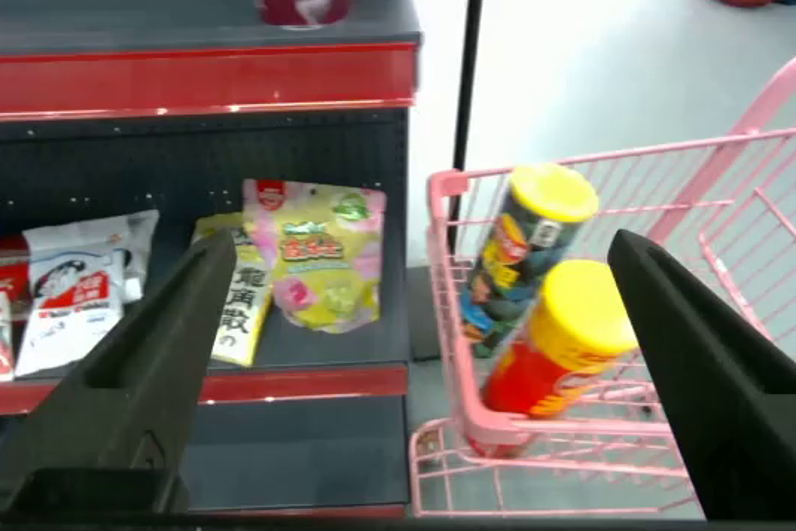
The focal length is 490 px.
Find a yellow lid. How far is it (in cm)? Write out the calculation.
Pixel: (551, 188)
Opposite edges: (510, 177), (596, 205)
Size in pixels = √((596 − 510)² + (205 − 177)²) = 90 px
True size ≈ 7.0 cm
Distance = focal length × true size / size in pixels = 490 × 7.0 / 90 = 38.1 cm
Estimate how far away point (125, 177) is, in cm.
75.6
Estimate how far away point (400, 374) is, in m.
0.64
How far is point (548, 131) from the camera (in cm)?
199.1
